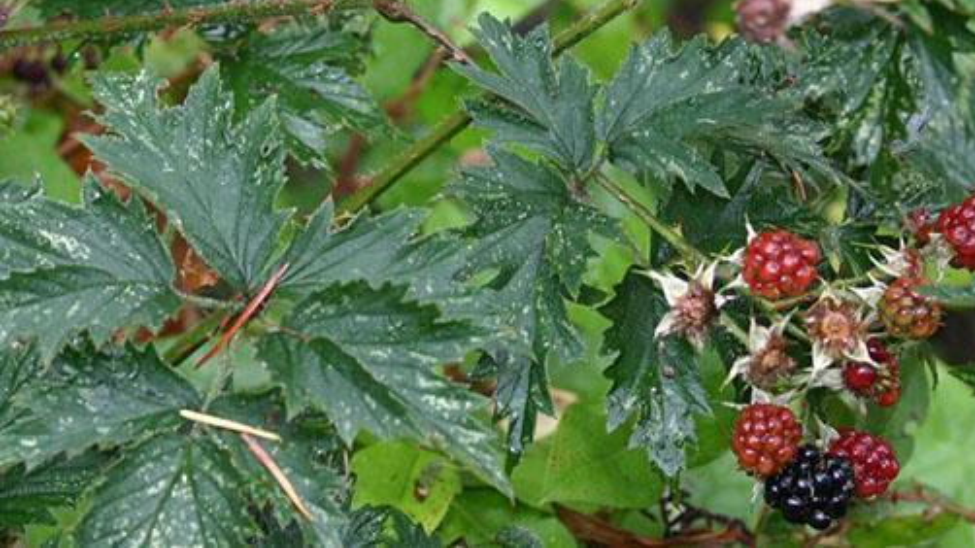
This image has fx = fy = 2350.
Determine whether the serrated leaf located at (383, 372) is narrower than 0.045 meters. yep
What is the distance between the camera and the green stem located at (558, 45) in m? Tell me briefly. Roughly 0.44 meters.
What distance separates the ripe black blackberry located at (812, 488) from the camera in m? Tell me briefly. About 0.40 meters from the camera.
